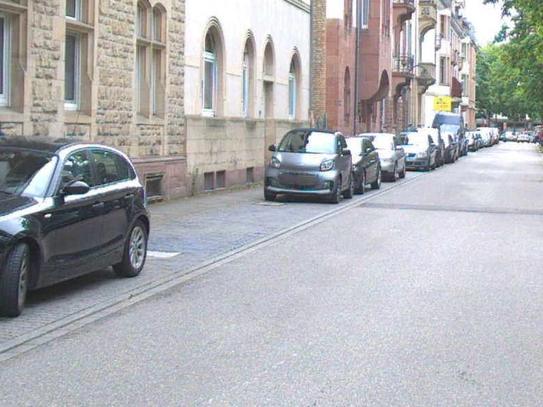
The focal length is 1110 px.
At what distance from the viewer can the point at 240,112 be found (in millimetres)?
28542

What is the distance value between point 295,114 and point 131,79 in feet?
51.3

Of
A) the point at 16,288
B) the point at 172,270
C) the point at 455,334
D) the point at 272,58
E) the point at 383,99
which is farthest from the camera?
the point at 383,99

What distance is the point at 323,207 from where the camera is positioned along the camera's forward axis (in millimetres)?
23850

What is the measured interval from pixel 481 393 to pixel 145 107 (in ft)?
51.9

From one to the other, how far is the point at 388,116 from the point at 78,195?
4792cm

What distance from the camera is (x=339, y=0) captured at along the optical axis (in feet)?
140

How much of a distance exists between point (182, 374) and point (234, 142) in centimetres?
2031

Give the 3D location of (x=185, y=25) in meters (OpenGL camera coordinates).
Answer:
(-1.81, 3.62, -24.00)

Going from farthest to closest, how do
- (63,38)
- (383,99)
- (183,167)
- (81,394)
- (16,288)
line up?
(383,99) > (183,167) > (63,38) > (16,288) > (81,394)

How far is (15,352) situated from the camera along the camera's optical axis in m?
8.69

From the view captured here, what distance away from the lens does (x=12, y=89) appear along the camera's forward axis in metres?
16.3

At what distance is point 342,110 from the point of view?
43.9 metres

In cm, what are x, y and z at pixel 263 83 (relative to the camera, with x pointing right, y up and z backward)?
(-21, 315, -3100)

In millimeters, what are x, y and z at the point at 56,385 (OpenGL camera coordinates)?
(-1366, -1117, -7519)

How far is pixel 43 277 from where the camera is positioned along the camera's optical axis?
34.9 ft

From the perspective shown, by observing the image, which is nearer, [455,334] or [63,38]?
[455,334]

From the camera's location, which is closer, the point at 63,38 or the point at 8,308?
the point at 8,308

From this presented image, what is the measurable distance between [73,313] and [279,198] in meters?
15.3

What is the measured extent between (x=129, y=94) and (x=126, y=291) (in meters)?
9.74

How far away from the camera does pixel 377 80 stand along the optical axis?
1838 inches

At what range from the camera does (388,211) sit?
2310 centimetres
